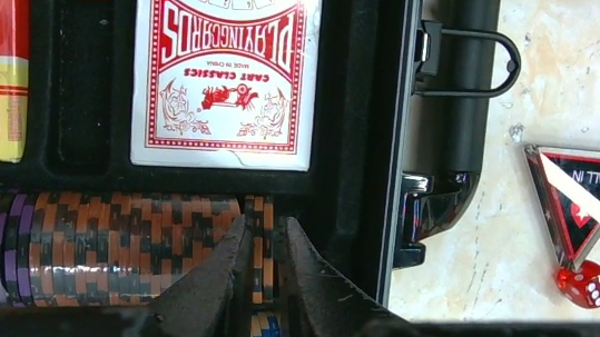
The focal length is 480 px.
need to line the fingers up with the triangle, which way, left or right?
Answer: Right
What's the fingertip-to-target distance if the target is the small red die? (in cm)
Answer: 17.7 cm
Which way to the red deck from the tool tip, left or right?
Answer: Left
Given the gripper's current pointing direction, how far ahead of the fingertips is the red deck? (in cm)
Answer: 6.2 cm
